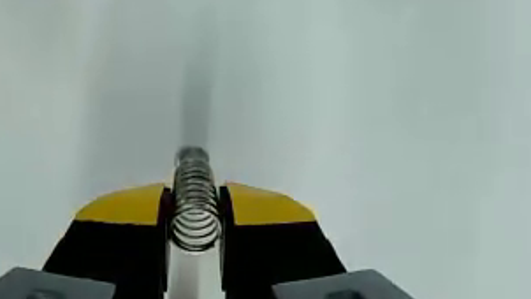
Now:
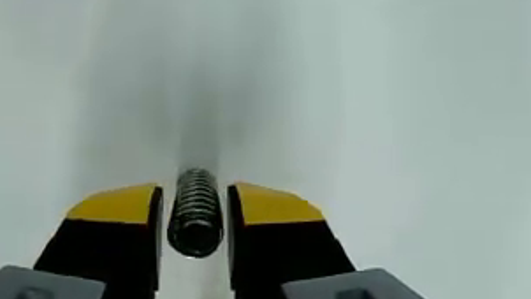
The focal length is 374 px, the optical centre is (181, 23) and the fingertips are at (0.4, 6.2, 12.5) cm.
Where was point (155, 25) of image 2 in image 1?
[149, 34]
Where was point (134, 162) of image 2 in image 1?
[133, 158]
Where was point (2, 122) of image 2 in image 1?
[12, 117]
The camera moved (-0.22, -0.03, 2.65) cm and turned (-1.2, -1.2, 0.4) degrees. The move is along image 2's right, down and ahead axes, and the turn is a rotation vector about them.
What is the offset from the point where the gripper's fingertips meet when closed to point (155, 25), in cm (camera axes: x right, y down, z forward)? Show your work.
Same point in image 1: (149, 34)
Lens distortion: small
Corrected for the turn = (149, 34) rotated by (1.2, 1.2, -0.4) degrees = (157, 26)
Disparity in x = 157 - 155 = 2 px, too small to triangulate
Estimated depth ≈ 15.6 cm
Right of the camera = (x - centre x) · depth / focal length = (155 - 181) · 15.6 / 374 = -1.1 cm
Down from the camera = (y - centre y) · depth / focal length = (25 - 23) · 15.6 / 374 = 0.1 cm
From the fingertips = (right, down, depth) - fingertips = (-1.1, 0.1, 15.6) - (0.4, 6.2, 12.5) = (-1.5, -6.1, 3.1) cm
Is that point where the fingertips would close? no
